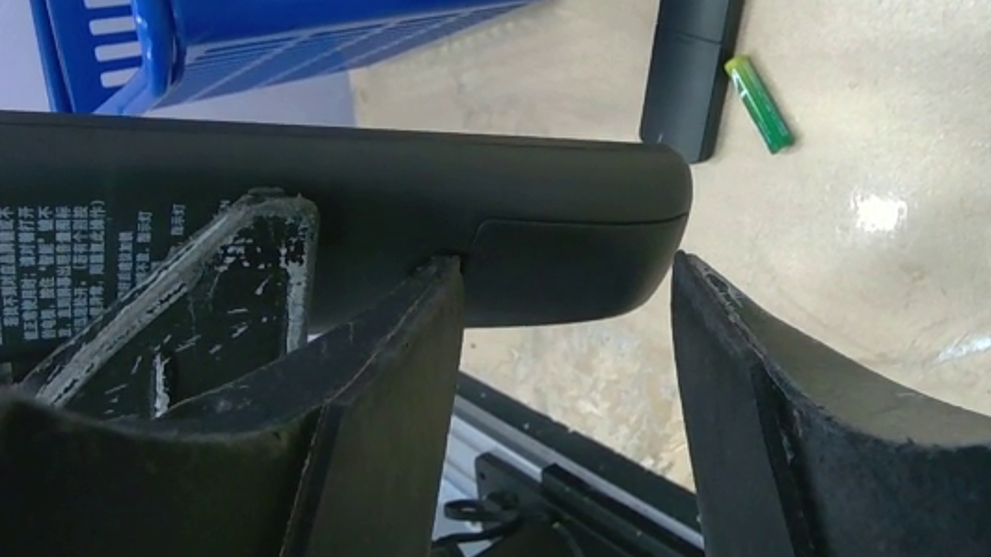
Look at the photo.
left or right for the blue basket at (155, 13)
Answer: Left.
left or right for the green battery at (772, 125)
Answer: Right.
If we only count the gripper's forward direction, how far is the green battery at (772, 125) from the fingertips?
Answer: 125 mm.
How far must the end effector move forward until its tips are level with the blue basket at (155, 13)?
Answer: 105 mm.
